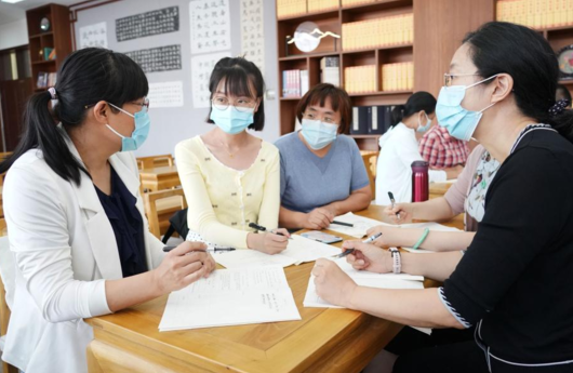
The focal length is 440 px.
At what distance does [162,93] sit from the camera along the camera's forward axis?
6.07 metres

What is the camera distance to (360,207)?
208cm

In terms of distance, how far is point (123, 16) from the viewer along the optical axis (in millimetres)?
6200

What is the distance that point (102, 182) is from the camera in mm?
1275

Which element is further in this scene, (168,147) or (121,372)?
(168,147)

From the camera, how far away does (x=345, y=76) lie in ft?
14.5

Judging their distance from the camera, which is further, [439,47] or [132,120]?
[439,47]

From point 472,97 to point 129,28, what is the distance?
605cm

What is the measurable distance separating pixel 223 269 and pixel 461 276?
2.03 ft

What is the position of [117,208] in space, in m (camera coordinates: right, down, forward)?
(-0.48, 0.06, 1.27)

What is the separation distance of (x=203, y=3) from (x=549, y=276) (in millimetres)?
5421

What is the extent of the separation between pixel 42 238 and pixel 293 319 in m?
0.59

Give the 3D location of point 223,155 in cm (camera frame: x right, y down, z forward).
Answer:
(-26, -13, 184)

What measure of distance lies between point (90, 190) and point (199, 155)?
0.68 m

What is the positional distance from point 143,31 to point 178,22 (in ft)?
2.15

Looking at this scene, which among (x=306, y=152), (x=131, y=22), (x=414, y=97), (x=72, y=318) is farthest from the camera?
(x=131, y=22)

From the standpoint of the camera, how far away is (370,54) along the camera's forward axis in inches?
174

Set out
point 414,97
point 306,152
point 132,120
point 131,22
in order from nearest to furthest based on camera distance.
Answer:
point 132,120 < point 306,152 < point 414,97 < point 131,22

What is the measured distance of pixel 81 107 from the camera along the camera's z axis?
1.16 meters

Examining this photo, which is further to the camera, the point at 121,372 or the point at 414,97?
the point at 414,97

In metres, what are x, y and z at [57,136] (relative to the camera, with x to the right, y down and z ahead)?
(-0.56, -0.12, 1.11)

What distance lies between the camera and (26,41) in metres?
7.47

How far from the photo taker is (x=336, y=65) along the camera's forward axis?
4.45m
